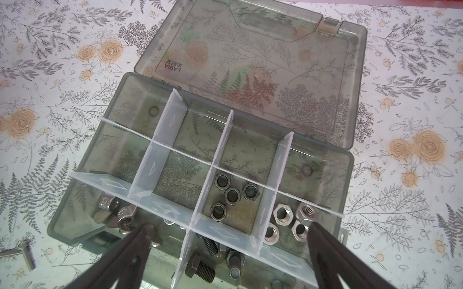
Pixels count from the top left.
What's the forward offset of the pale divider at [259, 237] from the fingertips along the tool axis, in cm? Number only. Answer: 4.9
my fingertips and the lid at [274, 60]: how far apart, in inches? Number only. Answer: 9.9
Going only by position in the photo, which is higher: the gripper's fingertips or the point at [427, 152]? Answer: the point at [427, 152]
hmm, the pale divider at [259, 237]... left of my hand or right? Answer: right
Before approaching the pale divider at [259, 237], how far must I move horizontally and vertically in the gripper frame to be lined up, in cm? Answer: right by 3.2, down by 7.4
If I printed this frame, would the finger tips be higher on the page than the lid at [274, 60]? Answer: no
